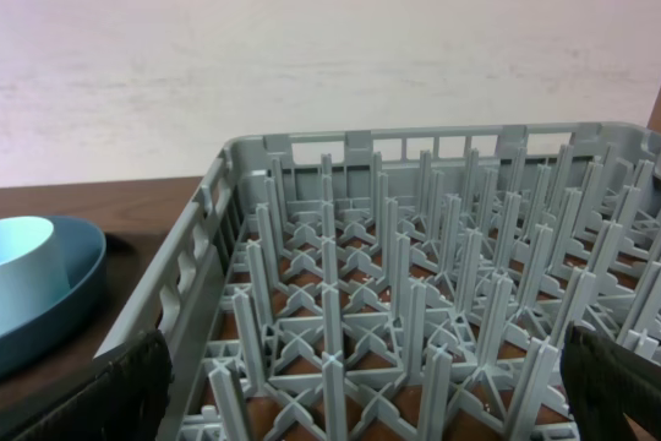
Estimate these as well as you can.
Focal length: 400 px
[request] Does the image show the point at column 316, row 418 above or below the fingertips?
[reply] below
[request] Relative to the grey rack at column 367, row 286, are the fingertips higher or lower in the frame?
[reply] lower
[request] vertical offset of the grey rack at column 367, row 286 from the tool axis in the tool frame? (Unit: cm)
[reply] down: 12.7
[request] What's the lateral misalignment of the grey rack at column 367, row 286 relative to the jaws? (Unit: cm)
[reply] right: 0.8
